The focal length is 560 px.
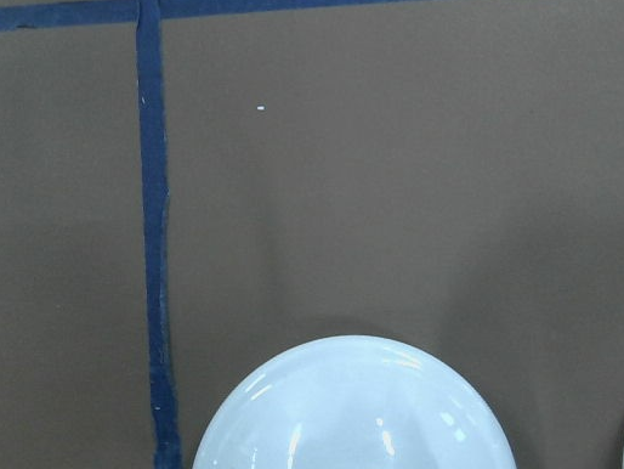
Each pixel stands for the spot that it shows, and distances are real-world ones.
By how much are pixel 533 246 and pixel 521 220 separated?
10 millimetres

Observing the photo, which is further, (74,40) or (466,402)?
(74,40)

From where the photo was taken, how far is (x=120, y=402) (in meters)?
0.204

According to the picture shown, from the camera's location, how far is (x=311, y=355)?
19.9cm

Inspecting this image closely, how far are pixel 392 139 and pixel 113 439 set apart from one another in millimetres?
148

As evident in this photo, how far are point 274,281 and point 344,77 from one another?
0.082 metres

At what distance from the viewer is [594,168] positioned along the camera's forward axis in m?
0.210

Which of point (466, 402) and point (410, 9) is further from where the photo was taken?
point (410, 9)

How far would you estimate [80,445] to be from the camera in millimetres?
202

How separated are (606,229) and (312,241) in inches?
4.31

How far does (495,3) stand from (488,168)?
0.216 ft

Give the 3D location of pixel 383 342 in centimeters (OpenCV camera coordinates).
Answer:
(2.5, 3.8, 20.0)

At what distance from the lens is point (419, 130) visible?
0.697 ft

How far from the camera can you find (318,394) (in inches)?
7.80

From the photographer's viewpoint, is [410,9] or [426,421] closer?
[426,421]

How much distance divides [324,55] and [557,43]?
0.090 metres

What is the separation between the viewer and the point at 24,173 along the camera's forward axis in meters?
0.213

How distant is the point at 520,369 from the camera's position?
0.664 feet

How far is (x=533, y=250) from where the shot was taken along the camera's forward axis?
0.207m

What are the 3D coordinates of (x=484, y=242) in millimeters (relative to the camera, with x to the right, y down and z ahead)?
(64, 3, 208)

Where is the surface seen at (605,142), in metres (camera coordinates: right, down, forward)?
(0.111, -0.035, 0.211)
